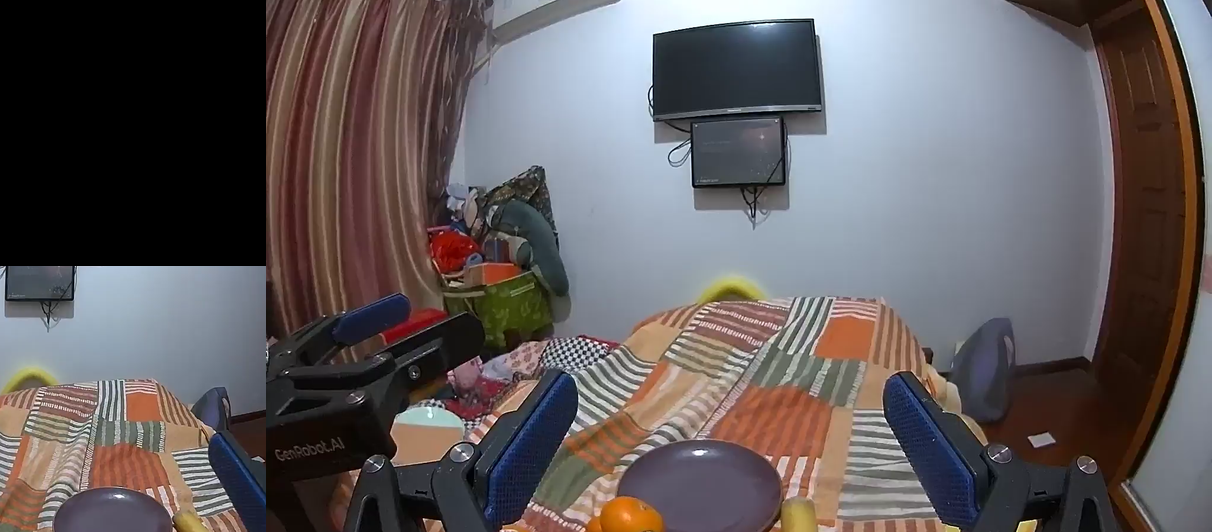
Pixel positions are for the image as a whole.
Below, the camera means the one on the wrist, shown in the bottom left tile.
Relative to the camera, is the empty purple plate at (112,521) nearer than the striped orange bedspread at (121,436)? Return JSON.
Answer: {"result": true}
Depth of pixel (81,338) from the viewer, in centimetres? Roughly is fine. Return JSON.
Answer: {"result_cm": 151}
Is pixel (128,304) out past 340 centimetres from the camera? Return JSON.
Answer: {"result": false}
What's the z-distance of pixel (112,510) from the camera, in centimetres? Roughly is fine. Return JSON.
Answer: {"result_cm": 44}
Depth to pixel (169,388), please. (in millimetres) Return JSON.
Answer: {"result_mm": 1832}
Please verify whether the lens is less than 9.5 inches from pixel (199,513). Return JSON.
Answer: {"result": false}
